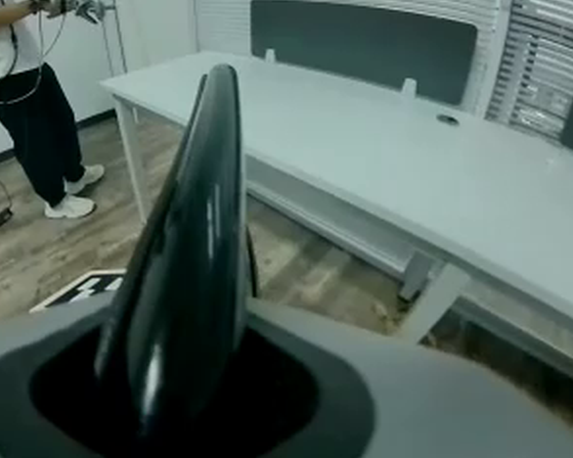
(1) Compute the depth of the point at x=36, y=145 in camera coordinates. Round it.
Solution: about 1.0 m
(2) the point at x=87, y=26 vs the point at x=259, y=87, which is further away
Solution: the point at x=87, y=26
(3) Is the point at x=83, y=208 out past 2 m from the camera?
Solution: nope
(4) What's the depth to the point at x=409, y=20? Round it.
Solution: about 0.7 m
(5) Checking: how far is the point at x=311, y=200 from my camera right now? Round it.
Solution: about 1.4 m
